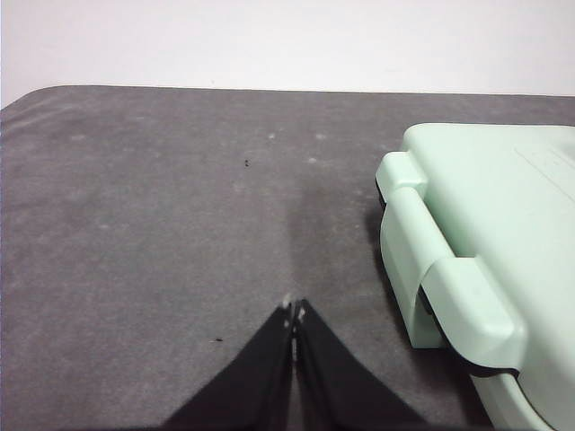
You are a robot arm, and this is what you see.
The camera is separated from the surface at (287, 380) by 11 centimetres.
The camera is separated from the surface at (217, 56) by 64 centimetres.
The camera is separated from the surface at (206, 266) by 31 centimetres.
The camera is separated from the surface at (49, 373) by 23 centimetres.
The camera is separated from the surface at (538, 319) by 16 centimetres.
